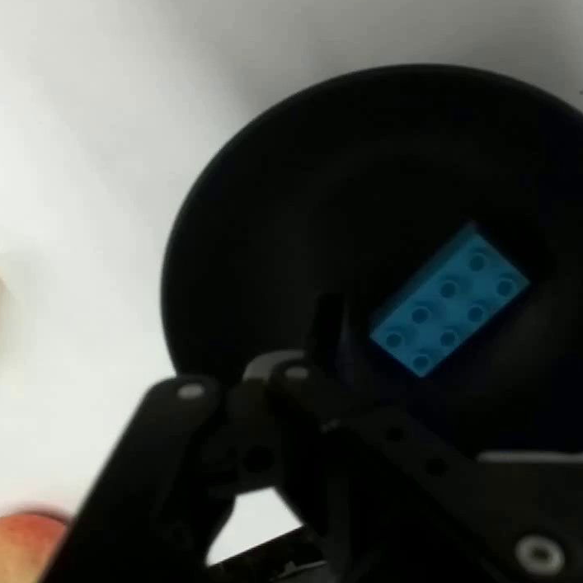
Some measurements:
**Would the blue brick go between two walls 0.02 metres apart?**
no

